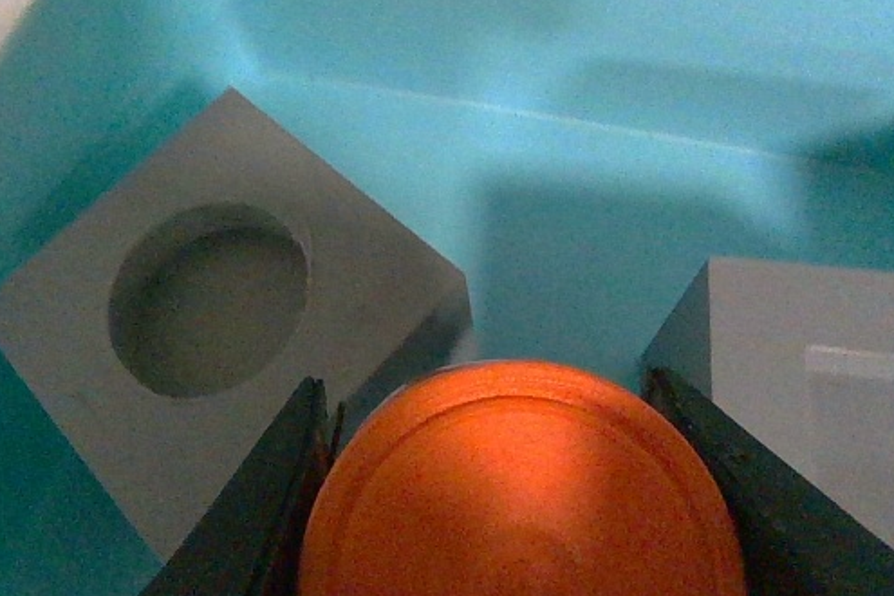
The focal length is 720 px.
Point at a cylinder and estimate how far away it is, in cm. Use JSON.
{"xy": [526, 510], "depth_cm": 7.5}
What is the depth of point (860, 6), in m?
0.200
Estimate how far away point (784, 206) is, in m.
0.255
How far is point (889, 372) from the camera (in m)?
0.152
